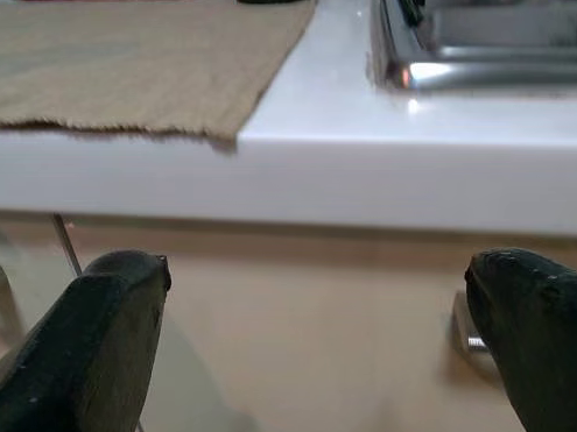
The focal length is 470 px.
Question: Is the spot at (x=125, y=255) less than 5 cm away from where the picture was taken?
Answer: no

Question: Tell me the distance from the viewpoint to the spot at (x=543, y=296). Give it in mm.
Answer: 75 mm

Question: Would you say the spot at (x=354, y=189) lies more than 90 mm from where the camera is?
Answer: yes

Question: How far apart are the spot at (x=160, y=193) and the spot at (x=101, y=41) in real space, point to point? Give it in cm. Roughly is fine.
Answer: 20 cm

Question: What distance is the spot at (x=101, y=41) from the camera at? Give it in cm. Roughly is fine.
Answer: 33 cm

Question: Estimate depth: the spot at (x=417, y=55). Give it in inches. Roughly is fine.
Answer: 8 in

